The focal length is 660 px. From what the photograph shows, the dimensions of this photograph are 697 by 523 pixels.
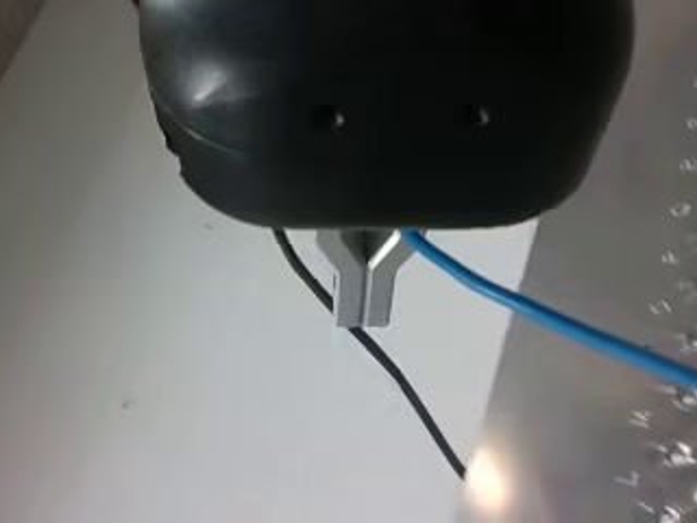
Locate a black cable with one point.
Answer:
[401,384]

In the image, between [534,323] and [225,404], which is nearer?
[534,323]

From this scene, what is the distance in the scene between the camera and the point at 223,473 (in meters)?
1.096

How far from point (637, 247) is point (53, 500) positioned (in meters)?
1.280

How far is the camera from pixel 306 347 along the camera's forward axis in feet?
3.756

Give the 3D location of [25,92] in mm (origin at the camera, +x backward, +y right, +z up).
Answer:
(-2069, -1024, 535)

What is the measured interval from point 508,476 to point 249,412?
3.110ft

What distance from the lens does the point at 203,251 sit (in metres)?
1.368

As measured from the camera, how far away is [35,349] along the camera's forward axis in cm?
145.3

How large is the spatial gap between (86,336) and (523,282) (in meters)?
1.314

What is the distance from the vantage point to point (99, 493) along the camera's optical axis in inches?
46.85

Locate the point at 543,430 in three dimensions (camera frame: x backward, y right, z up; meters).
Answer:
(-0.230, 0.067, -0.058)

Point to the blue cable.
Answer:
[563,321]

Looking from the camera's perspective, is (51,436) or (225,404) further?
(51,436)

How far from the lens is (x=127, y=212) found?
60.89 inches

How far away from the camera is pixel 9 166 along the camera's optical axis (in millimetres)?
1890

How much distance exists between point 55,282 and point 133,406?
1.536 ft

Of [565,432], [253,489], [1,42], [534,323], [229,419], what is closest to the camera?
[565,432]

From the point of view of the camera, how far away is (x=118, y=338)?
1.352 meters
